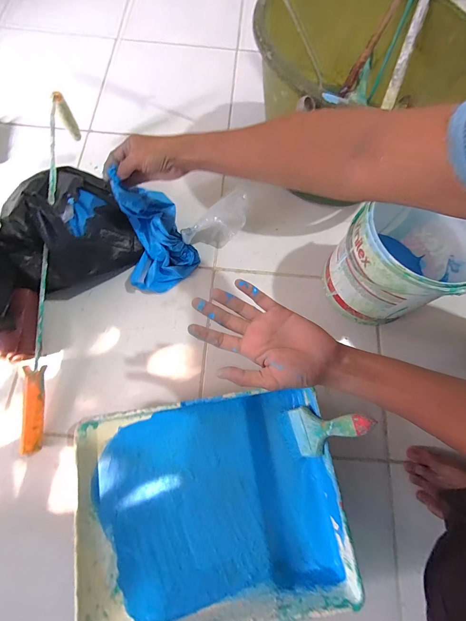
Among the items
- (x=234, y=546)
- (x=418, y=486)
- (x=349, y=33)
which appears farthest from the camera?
(x=349, y=33)

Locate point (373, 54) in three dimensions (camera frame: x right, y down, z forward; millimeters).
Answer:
(256, -469, 513)

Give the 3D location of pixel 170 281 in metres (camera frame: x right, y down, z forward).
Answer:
(-0.117, -0.055, 0.528)

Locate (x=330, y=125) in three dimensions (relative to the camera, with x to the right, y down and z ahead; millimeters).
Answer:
(91, -172, 260)

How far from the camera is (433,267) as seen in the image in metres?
0.500

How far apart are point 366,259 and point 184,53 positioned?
2.555 feet

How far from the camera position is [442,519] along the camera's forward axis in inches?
16.89

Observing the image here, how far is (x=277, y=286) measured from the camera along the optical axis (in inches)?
21.98

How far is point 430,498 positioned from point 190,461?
0.381 metres

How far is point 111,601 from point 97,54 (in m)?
1.129

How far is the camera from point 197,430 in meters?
0.448

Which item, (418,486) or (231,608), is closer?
(231,608)

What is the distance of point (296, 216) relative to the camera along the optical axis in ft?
1.927

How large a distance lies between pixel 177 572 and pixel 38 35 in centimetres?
120.9

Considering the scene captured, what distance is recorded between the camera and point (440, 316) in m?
0.537

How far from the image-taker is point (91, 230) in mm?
474

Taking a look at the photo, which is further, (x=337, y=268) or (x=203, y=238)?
(x=203, y=238)

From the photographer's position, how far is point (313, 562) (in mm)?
406

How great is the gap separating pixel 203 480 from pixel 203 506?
0.034 m

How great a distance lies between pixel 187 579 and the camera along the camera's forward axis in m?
0.382

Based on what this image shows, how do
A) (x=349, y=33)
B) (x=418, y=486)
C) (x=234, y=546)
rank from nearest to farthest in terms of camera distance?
(x=234, y=546), (x=418, y=486), (x=349, y=33)

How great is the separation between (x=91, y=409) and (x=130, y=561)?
22.1 centimetres

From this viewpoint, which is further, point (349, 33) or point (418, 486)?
point (349, 33)
